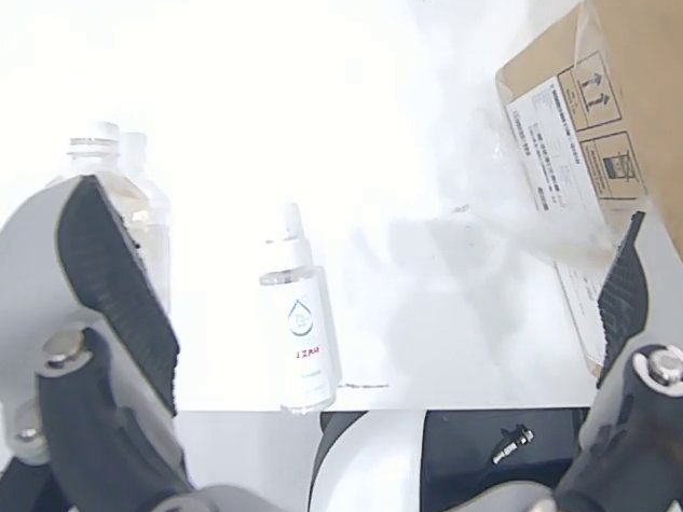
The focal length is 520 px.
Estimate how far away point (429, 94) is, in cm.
37.9
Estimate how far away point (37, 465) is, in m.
0.08
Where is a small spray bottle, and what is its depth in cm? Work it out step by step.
Position in the image: (294, 300)
Edges: (279, 217), (308, 411)
Size in pixels = √((308 - 279)² + (411 - 217)²) = 196 px
Real size ≈ 12.8 cm
Distance from the camera = focal length · real size / size in pixels = 520 · 12.8 / 196 = 34.0 cm
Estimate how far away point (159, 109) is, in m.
0.37
